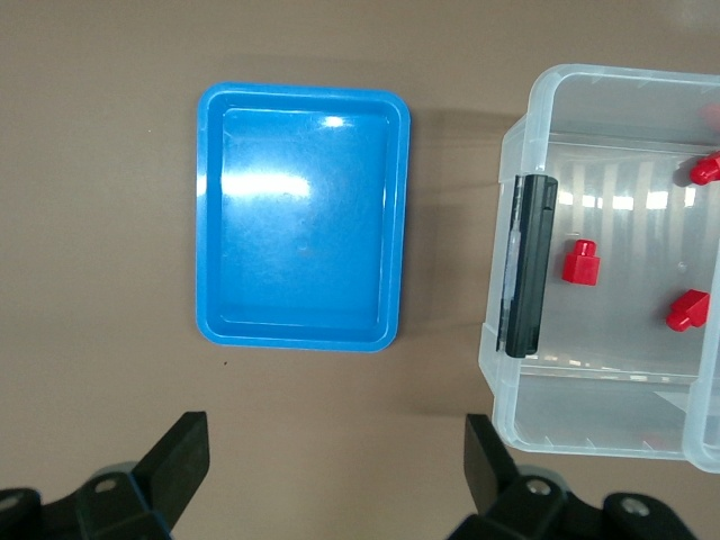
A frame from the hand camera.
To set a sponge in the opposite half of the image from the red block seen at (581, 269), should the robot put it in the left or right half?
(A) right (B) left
(B) left
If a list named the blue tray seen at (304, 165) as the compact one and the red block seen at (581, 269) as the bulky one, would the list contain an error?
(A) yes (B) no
(A) yes
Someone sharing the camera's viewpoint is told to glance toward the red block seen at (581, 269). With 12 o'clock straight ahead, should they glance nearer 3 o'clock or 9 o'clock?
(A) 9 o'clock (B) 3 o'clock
(B) 3 o'clock
